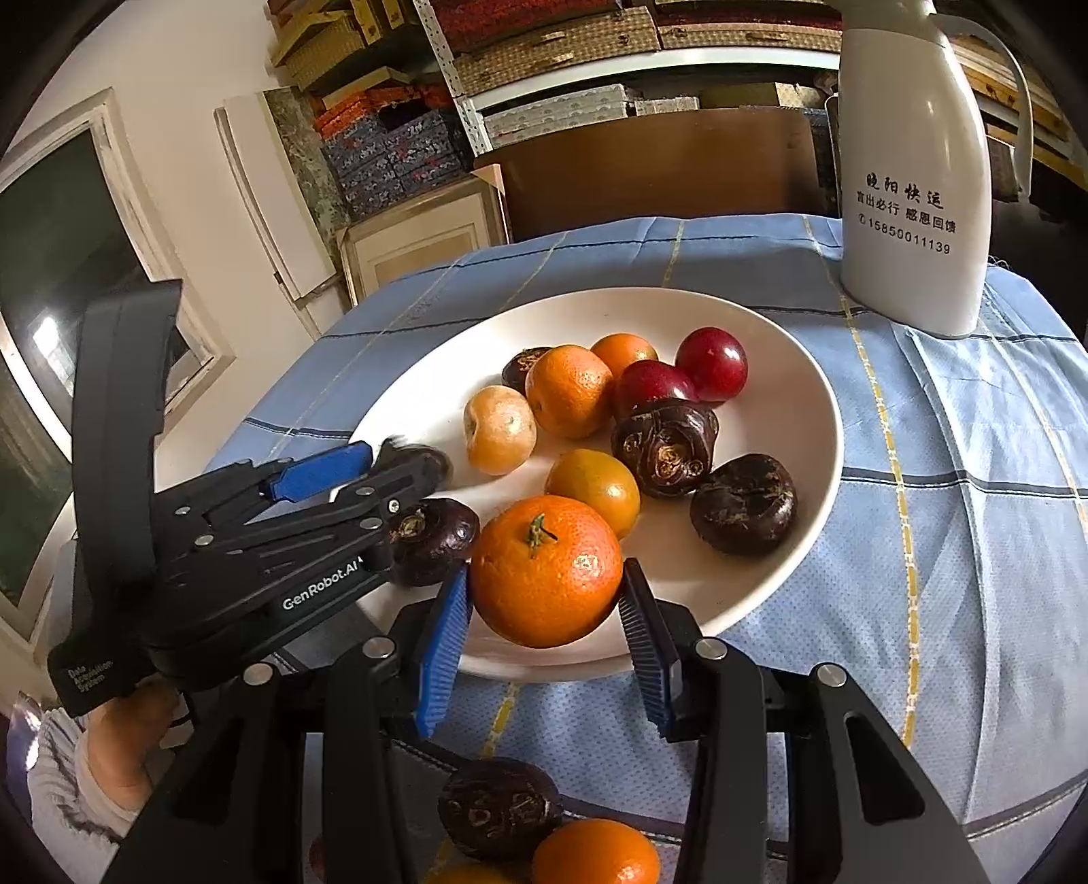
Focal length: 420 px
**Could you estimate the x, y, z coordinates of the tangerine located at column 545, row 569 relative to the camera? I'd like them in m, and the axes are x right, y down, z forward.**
(0.000, 0.027, 0.103)

